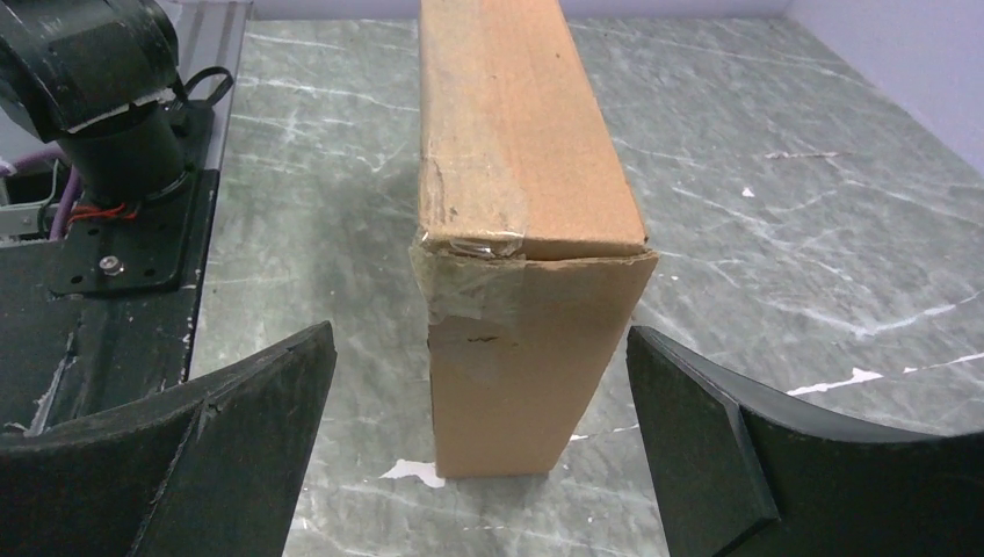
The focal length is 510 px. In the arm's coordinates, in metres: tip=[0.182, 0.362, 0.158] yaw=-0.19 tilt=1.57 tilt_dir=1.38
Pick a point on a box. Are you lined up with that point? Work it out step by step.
Box: at (534, 260)
Spot straight below the gripper: (481, 339)
Offset right in the image ≈ 0.011 m
Offset up in the image ≈ 0.005 m
Image right, in the arm's axes = (cos(yaw), sin(yaw)) = (cos(-0.19), sin(-0.19)) = (0.982, -0.189)
Image up, in the arm's axes = (-sin(yaw), cos(yaw)) = (0.189, 0.982)
Move = offset right × image right + offset up × image up = 0.011 × (0.982, -0.189) + 0.005 × (0.189, 0.982) = (0.012, 0.003) m
New position = tip + move = (0.182, 0.362) + (0.012, 0.003) = (0.194, 0.365) m
Distance to move = √(0.012² + 0.003²) = 0.012 m
Lined up (within 0.02 m)? 0.012 < 0.02, so yes
